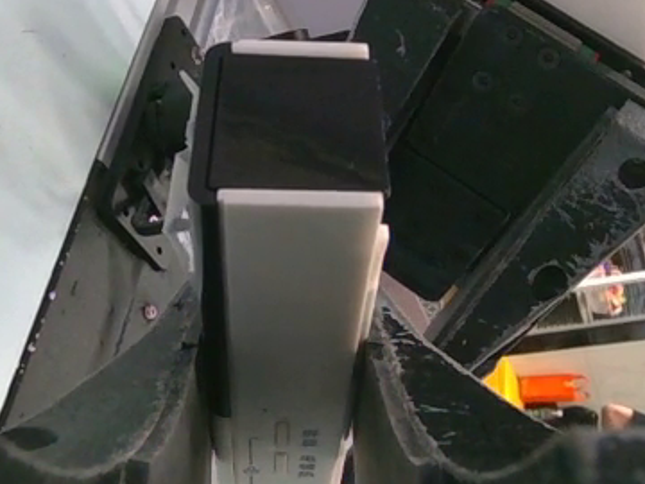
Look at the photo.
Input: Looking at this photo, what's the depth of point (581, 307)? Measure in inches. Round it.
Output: 175
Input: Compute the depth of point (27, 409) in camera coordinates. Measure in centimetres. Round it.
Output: 38
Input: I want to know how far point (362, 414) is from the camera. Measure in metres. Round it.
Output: 0.11
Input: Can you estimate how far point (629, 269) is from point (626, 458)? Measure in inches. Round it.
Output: 181
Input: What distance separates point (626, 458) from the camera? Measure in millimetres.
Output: 34
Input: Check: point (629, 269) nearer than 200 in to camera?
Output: Yes
